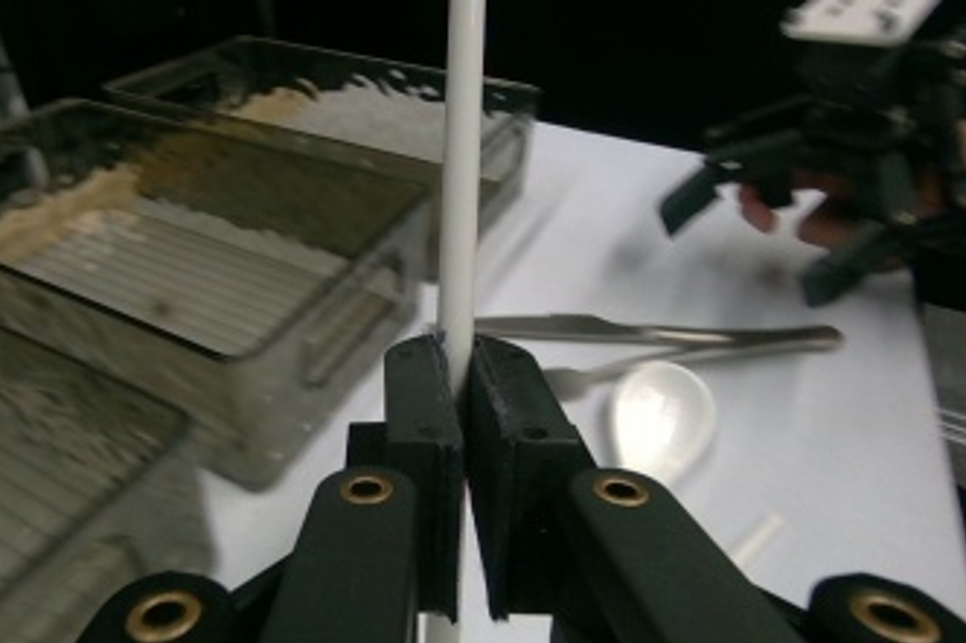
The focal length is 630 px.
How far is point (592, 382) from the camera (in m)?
0.320
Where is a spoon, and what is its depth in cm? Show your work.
Location: (661, 405)
Edge pixels: (613, 401), (707, 439)
Span in the image = √((707 - 613)² + (439 - 401)²) = 101 px
Physical span ≈ 4.3 cm
Depth = focal length × physical span / span in the image = 630 × 4.3 / 101 = 26.8 cm
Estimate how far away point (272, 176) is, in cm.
36.4
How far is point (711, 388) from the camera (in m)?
0.320
